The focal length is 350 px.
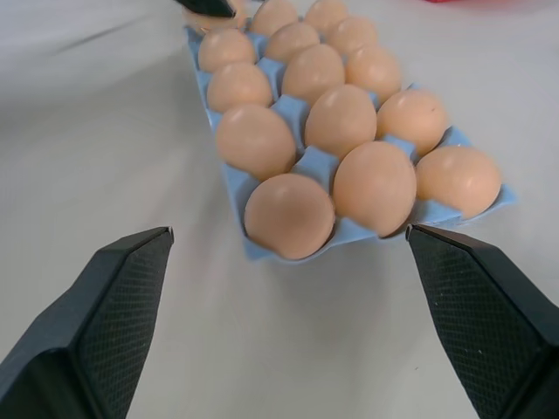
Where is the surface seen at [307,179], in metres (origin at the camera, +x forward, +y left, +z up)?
(0.124, -0.012, 0.011)

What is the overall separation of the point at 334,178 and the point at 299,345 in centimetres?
6.4

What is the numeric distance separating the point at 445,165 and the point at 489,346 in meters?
0.086

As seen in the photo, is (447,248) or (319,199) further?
(319,199)

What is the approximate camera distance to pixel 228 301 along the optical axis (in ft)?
0.451

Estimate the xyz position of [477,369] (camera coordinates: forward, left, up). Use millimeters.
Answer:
(69, -41, -33)

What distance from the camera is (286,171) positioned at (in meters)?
0.142

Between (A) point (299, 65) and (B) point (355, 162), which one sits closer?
(B) point (355, 162)

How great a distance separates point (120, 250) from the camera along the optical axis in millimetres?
74

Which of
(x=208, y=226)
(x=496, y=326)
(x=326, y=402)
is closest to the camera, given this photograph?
(x=496, y=326)

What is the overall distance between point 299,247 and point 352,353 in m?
0.045

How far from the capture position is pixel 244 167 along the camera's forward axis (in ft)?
0.446

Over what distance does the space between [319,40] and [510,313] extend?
7.00 inches

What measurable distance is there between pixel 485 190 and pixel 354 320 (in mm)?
70

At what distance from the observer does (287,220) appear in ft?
0.379

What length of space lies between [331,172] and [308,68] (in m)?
0.062

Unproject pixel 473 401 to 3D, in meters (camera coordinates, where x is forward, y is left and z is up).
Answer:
(0.071, -0.041, -0.040)

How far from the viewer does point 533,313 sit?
58 millimetres

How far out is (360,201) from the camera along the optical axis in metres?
0.123

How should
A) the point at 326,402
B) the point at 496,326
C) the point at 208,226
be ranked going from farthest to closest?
the point at 208,226 → the point at 326,402 → the point at 496,326

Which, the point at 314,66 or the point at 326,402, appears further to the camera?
the point at 314,66

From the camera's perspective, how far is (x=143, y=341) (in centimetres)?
7.8

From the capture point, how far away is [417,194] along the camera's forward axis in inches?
5.50
